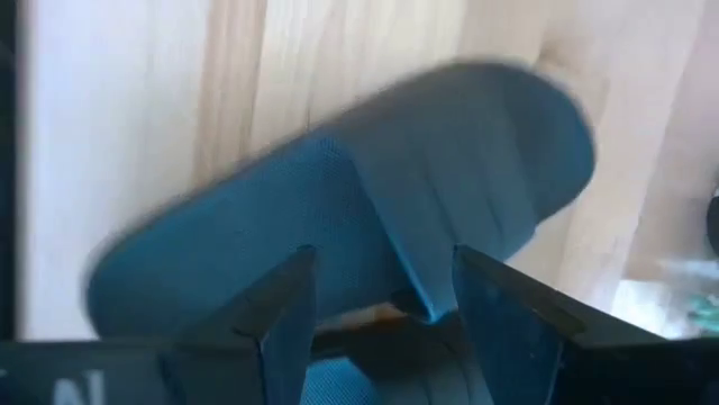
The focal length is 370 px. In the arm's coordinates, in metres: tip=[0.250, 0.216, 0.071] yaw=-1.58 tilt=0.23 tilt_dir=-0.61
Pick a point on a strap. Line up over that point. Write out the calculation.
Strap: pixel (433, 203)
Where the gripper would land: (367, 223)
Offset right in the picture ≈ 0.021 m
Offset up in the picture ≈ 0.013 m
Picture right, in the arm's axes = (cos(yaw), sin(yaw)) = (cos(-1.58), sin(-1.58)) = (-0.009, -1.000)
Picture up, in the arm's axes = (-sin(yaw), cos(yaw)) = (1.000, -0.009)
Move = offset right × picture right + offset up × picture up = 0.021 × (-0.009, -1.000) + 0.013 × (1.000, -0.009) = (0.013, -0.021) m
Target = tip + move = (0.250, 0.216) + (0.013, -0.021) = (0.263, 0.195) m
Length of the move = √(0.013² + (-0.021)²) = 0.025 m
Already lined up (within 0.02 m)? 0.025 ≥ 0.02, so no
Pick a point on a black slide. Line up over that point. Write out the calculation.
Black slide: pixel (338, 203)
Where the gripper would land: (367, 223)
Offset right in the picture ≈ -0.012 m
Offset up in the picture ≈ 0.009 m
Picture right, in the arm's axes = (cos(yaw), sin(yaw)) = (cos(-1.58), sin(-1.58)) = (-0.009, -1.000)
Picture up, in the arm's axes = (-sin(yaw), cos(yaw)) = (1.000, -0.009)
Move = offset right × picture right + offset up × picture up = -0.012 × (-0.009, -1.000) + 0.009 × (1.000, -0.009) = (0.009, 0.012) m
Target = tip + move = (0.250, 0.216) + (0.009, 0.012) = (0.259, 0.228) m
Length of the move = √(0.009² + 0.012²) = 0.015 m
Already lined up (within 0.02 m)? 0.015 < 0.02, so yes
